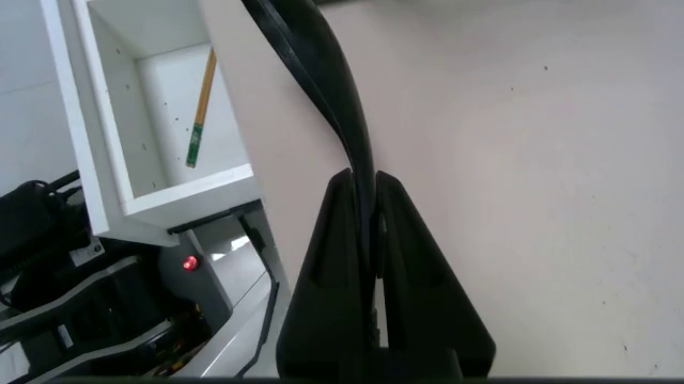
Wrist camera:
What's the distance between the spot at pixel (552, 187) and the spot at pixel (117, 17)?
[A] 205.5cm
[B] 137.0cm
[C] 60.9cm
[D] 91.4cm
[C] 60.9cm
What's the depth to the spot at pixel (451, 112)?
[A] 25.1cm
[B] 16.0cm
[B] 16.0cm
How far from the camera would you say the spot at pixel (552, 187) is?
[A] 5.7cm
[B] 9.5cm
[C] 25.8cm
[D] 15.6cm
[D] 15.6cm
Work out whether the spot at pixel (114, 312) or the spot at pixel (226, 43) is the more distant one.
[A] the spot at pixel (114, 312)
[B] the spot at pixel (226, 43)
[A] the spot at pixel (114, 312)
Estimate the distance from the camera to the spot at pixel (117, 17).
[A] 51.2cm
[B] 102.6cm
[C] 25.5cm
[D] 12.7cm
[A] 51.2cm
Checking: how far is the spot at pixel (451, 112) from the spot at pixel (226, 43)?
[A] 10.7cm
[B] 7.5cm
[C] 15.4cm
[A] 10.7cm
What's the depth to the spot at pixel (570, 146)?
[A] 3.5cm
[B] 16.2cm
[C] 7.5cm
[B] 16.2cm
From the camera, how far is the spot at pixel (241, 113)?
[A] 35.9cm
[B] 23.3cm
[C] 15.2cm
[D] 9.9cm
[C] 15.2cm
